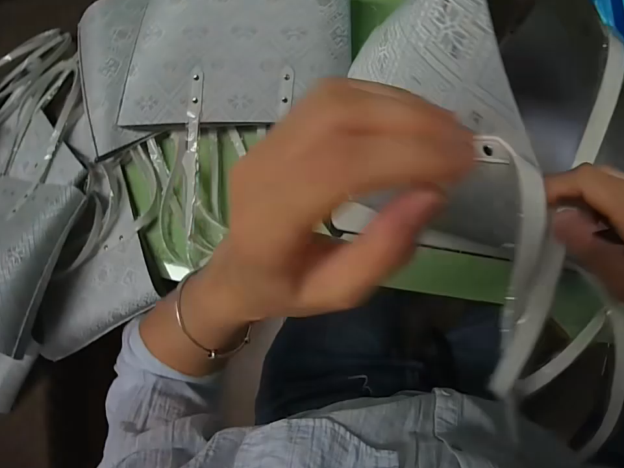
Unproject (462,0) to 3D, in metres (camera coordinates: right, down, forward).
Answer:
(0.075, -0.128, 0.179)

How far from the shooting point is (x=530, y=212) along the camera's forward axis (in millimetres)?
193

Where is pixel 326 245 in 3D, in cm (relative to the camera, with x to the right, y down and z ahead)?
(0.6, 0.4, 15.6)

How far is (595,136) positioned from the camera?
0.669 ft

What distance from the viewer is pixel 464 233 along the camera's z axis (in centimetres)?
38.5

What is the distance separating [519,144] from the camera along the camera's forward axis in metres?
0.205

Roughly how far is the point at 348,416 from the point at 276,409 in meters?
0.262

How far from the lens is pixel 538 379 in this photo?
26.7 cm

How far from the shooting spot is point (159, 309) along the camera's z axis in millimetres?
309

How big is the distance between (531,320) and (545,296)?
0.018 meters

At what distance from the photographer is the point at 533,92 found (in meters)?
0.355

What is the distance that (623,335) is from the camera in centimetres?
23.1

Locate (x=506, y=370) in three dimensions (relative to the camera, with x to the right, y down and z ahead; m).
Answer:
(0.124, 0.091, 0.229)

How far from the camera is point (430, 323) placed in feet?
2.128
